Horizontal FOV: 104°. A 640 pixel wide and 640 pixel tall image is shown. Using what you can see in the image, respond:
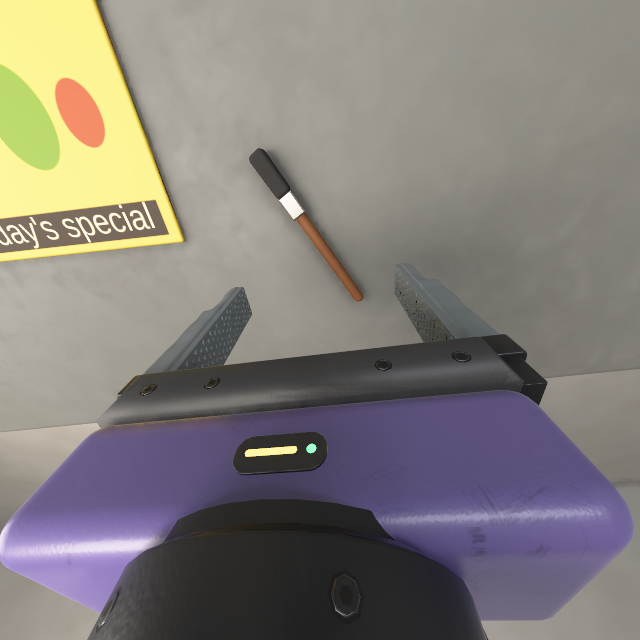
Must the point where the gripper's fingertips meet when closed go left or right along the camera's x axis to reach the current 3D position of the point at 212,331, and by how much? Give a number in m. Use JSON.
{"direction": "left", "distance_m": 0.057}

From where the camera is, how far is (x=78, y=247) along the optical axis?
277 millimetres

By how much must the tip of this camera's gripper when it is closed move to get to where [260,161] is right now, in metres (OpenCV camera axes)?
(-0.053, -0.120, 0.037)

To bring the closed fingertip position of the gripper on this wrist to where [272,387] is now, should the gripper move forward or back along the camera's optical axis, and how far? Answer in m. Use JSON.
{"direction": "back", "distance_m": 0.117}

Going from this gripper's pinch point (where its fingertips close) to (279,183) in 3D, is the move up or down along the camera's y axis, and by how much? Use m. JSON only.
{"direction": "up", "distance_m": 0.106}

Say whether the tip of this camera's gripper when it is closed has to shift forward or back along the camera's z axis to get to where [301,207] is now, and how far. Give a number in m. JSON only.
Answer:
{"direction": "forward", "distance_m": 0.058}

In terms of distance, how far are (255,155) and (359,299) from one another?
0.586ft

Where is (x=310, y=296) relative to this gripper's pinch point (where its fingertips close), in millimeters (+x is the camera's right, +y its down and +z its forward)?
(-11, -7, 124)

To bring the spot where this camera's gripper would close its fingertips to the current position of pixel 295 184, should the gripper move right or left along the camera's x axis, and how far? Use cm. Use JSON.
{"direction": "left", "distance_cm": 2.4}

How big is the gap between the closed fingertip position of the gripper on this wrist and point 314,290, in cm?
12.1

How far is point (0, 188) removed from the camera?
9.77 inches

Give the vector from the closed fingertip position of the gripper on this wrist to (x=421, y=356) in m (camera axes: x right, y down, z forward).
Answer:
(0.029, 0.032, -0.115)

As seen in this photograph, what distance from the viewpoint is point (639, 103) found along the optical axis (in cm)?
21.1

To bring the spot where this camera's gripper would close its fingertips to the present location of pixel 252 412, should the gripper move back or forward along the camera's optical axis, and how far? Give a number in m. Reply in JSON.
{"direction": "back", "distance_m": 0.121}

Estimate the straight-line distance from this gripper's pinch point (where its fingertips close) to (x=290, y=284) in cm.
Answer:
12.4

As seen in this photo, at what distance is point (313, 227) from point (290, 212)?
0.03m

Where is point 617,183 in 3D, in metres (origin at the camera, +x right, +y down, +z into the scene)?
(0.291, -0.134, 0.241)

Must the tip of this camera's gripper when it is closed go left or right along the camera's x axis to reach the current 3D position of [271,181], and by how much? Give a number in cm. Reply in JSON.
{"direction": "left", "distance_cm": 4.5}

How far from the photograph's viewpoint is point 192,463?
0.05 m
